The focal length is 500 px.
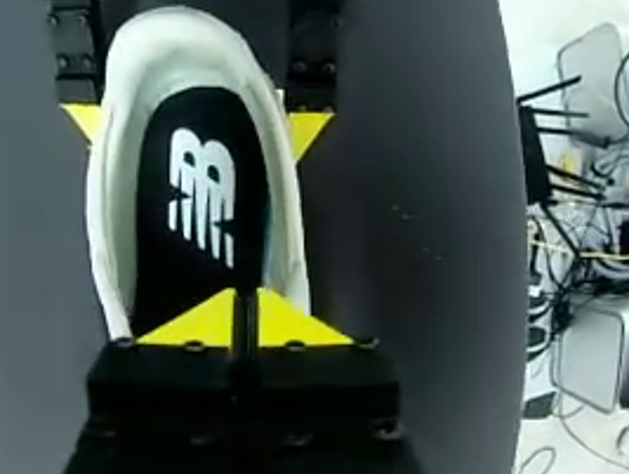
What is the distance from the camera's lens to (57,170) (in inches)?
9.36

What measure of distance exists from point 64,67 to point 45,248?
4.09 inches

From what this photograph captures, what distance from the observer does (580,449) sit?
1206 millimetres

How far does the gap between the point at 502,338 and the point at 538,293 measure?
0.774 meters

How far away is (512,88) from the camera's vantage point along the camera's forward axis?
0.905 ft

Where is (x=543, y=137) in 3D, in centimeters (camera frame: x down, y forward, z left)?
(-18.3, 97.0, -49.3)

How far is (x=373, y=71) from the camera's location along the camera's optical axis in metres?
0.260

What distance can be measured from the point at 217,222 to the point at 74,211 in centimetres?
8.9

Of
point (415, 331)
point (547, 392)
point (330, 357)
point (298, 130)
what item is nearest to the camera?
point (330, 357)

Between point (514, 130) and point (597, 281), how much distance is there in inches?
34.23

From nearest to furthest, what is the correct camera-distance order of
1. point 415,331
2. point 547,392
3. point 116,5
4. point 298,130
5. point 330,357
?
point 330,357 → point 298,130 → point 116,5 → point 415,331 → point 547,392

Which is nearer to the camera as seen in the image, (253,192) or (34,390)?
(253,192)

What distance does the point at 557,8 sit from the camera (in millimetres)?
1106

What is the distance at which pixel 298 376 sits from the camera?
87mm

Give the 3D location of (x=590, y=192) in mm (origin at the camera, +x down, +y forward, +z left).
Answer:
(-60, 952, -594)

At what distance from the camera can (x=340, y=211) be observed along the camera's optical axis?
0.862 feet

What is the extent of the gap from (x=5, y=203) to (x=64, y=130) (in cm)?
5.4

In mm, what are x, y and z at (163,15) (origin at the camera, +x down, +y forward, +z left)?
(-67, 135, 46)

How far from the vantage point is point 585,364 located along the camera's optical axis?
3.021ft

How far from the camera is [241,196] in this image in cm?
21.3

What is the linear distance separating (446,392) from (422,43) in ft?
0.670

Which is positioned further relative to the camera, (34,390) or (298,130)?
(34,390)

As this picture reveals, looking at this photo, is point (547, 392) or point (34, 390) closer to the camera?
point (34, 390)
